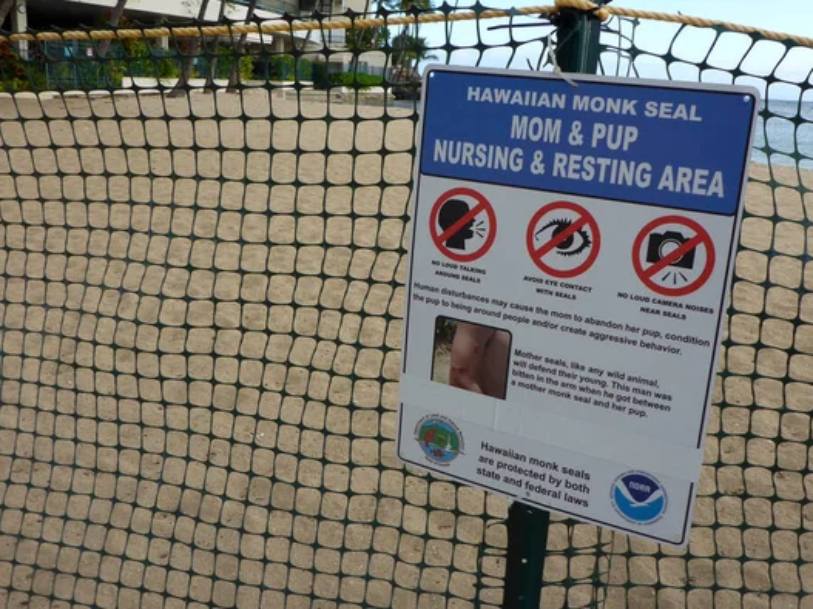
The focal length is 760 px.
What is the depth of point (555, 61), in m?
1.479
